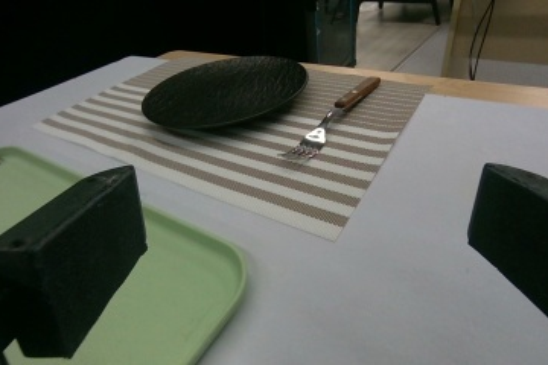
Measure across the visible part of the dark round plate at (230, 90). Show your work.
Physical size ≈ 20.1 cm
Edges: (142, 106), (306, 79)
Size in pixels = √((306 - 142)² + (106 - 79)²) = 166 px
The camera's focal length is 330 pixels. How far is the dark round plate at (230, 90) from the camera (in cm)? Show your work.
Depth = focal length × physical size / size in pixels = 330 × 20.1 / 166 = 40.0 cm
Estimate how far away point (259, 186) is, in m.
0.286
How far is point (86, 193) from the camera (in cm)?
7.1
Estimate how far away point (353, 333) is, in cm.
17.8
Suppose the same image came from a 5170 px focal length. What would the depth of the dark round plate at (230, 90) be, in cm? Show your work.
Depth = focal length × physical size / size in pixels = 5170 × 20.1 / 166 = 626.0 cm
